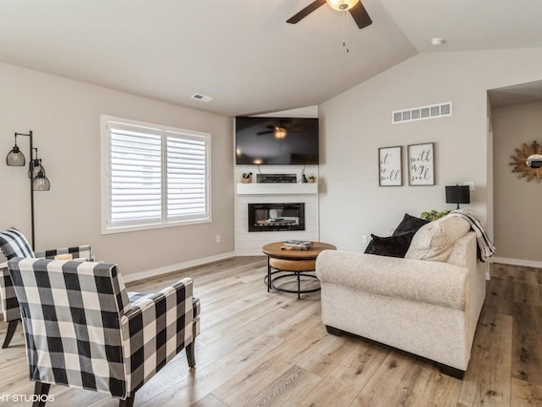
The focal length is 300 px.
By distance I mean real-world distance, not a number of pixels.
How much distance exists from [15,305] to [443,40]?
5.30 metres

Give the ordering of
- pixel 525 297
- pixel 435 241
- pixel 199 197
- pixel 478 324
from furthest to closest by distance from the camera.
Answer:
1. pixel 199 197
2. pixel 525 297
3. pixel 478 324
4. pixel 435 241

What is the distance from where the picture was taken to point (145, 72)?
362 centimetres

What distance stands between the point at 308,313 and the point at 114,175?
3046 mm

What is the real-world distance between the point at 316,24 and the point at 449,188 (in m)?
2.61

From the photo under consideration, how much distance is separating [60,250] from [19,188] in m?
0.92

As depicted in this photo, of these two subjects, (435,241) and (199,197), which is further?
(199,197)

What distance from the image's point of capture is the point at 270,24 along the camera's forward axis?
3076mm

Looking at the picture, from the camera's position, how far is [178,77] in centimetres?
384

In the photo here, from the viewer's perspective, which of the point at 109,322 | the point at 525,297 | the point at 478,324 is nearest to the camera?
the point at 109,322

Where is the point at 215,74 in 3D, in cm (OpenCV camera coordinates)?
(-73, -168, 391)

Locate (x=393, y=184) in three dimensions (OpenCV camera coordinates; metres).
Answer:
(1.94, -0.29, 4.61)

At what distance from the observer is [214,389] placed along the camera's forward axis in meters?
1.88

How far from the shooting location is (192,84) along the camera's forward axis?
4.06m

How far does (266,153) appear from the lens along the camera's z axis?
5.39 m

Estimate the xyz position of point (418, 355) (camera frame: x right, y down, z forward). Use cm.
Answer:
(106, 109, 208)

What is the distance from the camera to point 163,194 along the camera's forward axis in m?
4.55

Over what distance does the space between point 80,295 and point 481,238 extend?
301cm

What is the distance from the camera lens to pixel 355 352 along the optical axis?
2.28m

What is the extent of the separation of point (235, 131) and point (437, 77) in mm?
3342

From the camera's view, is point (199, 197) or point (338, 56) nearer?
point (338, 56)

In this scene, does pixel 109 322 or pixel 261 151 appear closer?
pixel 109 322

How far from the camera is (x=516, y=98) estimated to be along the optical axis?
4278 mm
